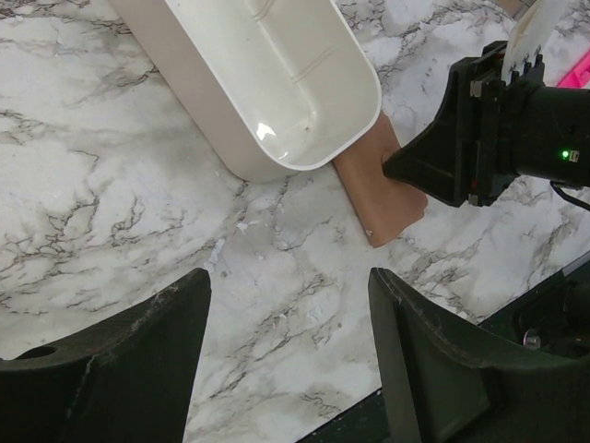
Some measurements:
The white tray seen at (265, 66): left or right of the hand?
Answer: Left.
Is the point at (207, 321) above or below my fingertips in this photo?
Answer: Below.
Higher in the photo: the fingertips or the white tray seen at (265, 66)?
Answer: The white tray seen at (265, 66).
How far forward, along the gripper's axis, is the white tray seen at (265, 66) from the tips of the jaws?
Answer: 21.8 cm.
